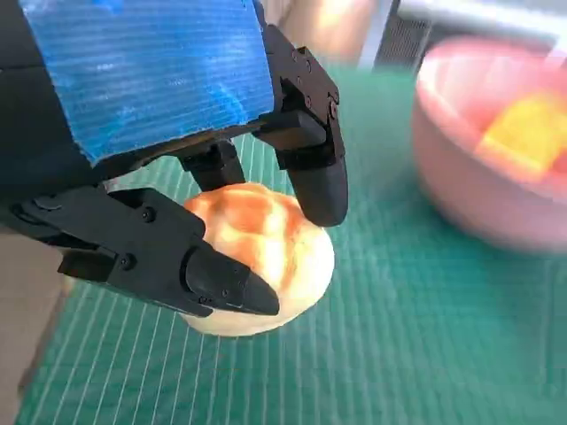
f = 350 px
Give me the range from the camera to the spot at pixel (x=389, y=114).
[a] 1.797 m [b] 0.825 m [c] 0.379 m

c

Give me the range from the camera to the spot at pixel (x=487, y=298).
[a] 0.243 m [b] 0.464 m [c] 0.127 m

a

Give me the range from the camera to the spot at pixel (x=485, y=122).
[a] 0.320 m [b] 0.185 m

a

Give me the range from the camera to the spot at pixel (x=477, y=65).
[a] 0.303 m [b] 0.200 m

a

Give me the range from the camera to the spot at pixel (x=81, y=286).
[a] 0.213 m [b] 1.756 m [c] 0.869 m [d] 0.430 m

a

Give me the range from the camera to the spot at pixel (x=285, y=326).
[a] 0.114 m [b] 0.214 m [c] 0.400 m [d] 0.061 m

b

